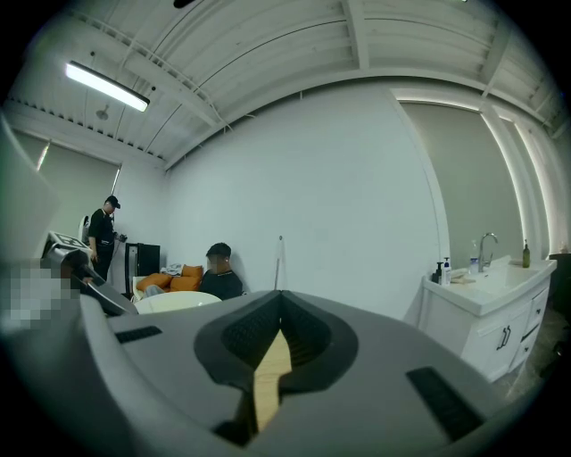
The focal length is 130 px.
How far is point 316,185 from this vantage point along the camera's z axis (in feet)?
3.197

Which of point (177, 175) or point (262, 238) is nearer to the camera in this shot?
point (262, 238)

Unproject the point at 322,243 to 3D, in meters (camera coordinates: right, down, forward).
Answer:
(0.250, 0.108, 0.907)

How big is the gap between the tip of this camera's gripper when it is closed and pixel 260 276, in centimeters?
104.7

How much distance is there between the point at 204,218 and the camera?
1.490 metres

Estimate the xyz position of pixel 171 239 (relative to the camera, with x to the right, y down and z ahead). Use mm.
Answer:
(-1927, 205, 1878)

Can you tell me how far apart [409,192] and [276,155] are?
1.112 m

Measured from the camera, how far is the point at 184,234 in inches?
66.40

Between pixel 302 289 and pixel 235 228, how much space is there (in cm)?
81.1

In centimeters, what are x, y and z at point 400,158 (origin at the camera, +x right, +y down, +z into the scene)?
(81.4, -49.4, 73.2)

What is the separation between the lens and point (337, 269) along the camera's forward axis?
841 millimetres

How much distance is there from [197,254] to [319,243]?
1.460 metres

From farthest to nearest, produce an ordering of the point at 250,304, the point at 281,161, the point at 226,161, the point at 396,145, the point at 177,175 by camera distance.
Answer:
1. the point at 177,175
2. the point at 226,161
3. the point at 281,161
4. the point at 396,145
5. the point at 250,304

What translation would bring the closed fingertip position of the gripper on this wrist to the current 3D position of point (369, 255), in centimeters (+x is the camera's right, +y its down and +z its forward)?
(53.7, 12.6, 66.2)

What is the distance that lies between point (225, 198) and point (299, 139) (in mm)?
952

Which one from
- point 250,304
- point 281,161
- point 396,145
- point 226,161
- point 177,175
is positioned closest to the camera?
point 250,304

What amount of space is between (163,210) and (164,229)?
0.481m

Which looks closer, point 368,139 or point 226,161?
point 368,139

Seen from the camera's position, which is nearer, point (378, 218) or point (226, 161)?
point (378, 218)

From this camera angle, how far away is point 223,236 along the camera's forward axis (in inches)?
51.53

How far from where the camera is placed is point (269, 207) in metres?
1.117

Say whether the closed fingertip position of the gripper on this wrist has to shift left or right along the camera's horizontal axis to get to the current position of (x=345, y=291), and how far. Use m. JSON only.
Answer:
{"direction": "right", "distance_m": 0.399}

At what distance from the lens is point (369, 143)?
83.3 cm

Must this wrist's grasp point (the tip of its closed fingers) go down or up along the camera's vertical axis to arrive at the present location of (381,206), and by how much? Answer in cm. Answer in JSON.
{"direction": "up", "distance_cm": 18.9}

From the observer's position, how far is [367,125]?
847 millimetres

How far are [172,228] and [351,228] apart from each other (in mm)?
2580

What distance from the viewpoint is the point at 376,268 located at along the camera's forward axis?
0.739m
